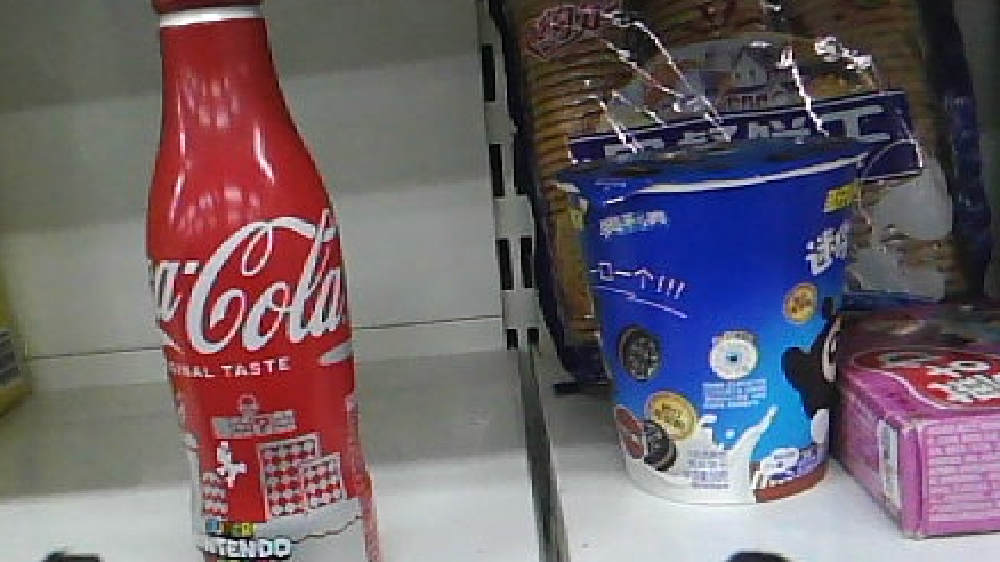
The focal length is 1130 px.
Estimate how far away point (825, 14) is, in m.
0.479
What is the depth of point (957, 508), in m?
0.316
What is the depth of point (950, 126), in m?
0.493
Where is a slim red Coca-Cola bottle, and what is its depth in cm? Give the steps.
Position in the image: (245, 261)
Edge pixels: (156, 300), (343, 273)
Apparent size = sqrt((343 - 156)**2 + (300 - 273)**2) = 189 px
Real size ~ 4.9 cm
Distance from the camera = focal length * real size / apparent size = 1130 * 4.9 / 189 = 29.3 cm
